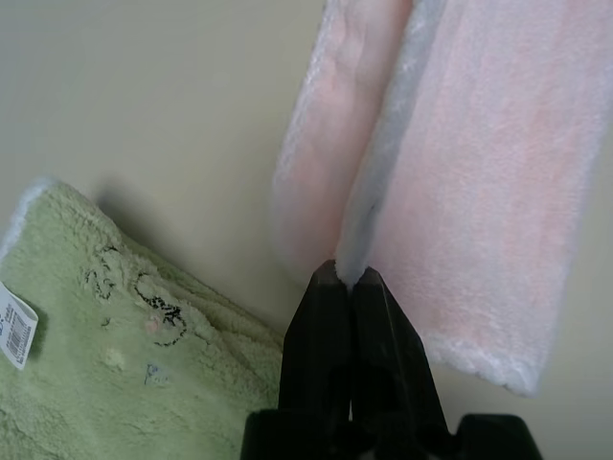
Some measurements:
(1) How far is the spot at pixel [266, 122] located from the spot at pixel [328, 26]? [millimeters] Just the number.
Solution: 56
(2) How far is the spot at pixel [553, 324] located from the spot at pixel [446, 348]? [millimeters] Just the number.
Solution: 44
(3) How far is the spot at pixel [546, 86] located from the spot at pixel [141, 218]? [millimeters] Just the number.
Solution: 205
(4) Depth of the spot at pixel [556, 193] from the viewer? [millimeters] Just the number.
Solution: 134
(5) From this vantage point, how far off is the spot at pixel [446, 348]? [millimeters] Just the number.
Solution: 137
